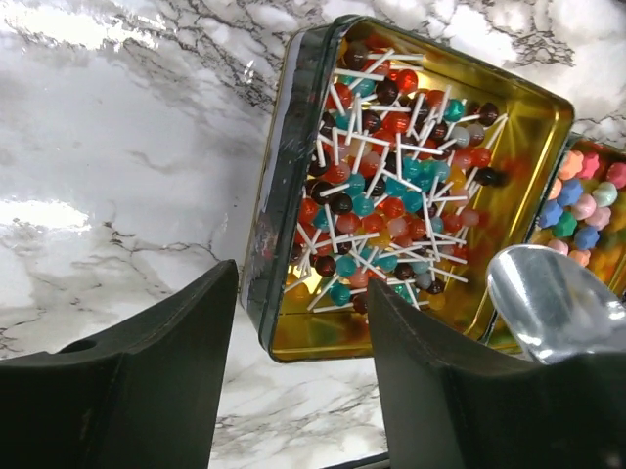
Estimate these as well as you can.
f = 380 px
**How far is the spot at pixel (18, 304) from me, looking through this camera?
A. 383 mm B. 777 mm C. 189 mm D. 93 mm**
C.

**How far is the spot at pixel (69, 66) from me, looking through this camera?
A. 163 mm B. 90 mm C. 296 mm**
A.

**How far is the spot at pixel (287, 97) from me, looking through this camera?
A. 89 mm B. 190 mm**
B.

**How far is the spot at pixel (362, 352) from me, looking through this camera?
A. 233 mm B. 504 mm**
A.

**How far is the spot at pixel (416, 86) from me, looking through this camera?
A. 108 mm B. 53 mm C. 443 mm D. 219 mm**
D.

**How far is the spot at pixel (306, 37) from me, looking through this camera?
A. 324 mm B. 175 mm**
B.

**How far does the camera sit from the spot at pixel (326, 182)?
A. 334 mm B. 220 mm C. 145 mm**
B.

**How much is the distance from the spot at pixel (18, 304) to the spot at pixel (306, 37)?
A. 1221 mm B. 658 mm C. 192 mm D. 355 mm**
C.

